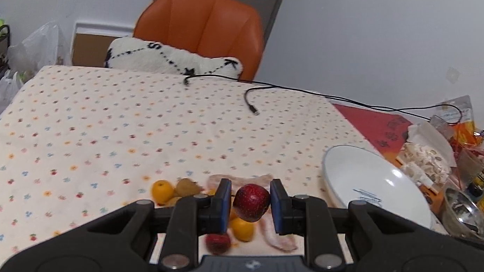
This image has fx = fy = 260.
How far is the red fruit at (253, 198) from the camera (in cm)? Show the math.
True span ≈ 2.1 cm
Edge pixels: (243, 220), (259, 185)
Span in the image = √((259 − 243)² + (220 − 185)²) = 38 px
Depth = focal length × true span ÷ span in the image = 260 × 2.1 ÷ 38 = 14.4 cm
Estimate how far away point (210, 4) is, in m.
0.910
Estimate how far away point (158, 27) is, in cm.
84.6
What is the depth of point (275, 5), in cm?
176.8
